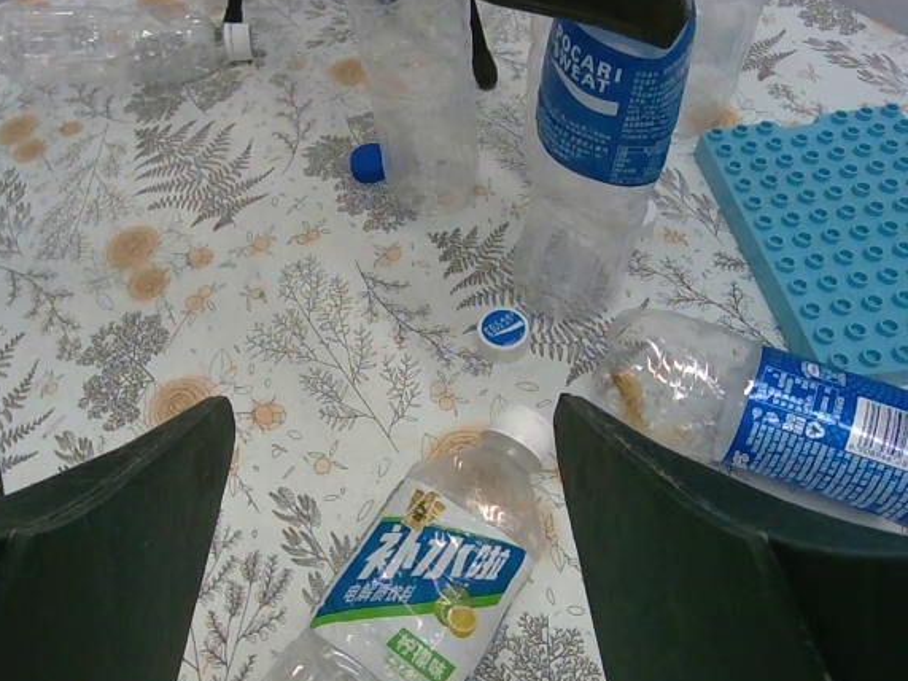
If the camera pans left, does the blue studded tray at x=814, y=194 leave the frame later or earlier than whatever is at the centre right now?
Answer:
earlier
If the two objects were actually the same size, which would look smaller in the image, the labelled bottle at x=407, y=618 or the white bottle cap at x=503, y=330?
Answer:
the white bottle cap
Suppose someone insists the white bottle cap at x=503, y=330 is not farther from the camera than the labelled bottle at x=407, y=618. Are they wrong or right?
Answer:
wrong
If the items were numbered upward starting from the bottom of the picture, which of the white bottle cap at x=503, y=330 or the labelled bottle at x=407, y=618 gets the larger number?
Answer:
the white bottle cap
